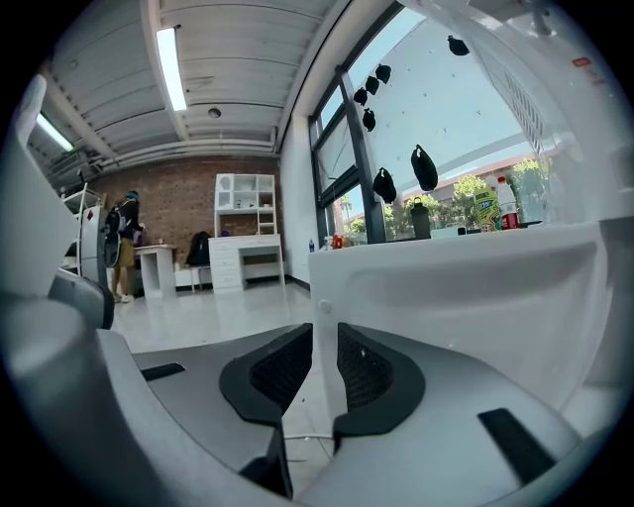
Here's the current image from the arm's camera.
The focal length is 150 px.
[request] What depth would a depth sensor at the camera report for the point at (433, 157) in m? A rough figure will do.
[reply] It's about 0.6 metres away.
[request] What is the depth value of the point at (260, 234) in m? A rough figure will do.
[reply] 2.4 metres from the camera.
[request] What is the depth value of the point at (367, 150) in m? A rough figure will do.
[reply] 1.0 metres from the camera.
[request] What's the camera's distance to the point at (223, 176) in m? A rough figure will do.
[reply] Around 2.0 metres.
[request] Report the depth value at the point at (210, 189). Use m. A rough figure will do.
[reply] Estimated at 2.2 metres.
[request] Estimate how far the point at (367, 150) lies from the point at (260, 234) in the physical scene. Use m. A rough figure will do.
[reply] It's about 2.1 metres.
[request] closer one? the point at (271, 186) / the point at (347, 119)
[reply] The point at (347, 119) is in front.
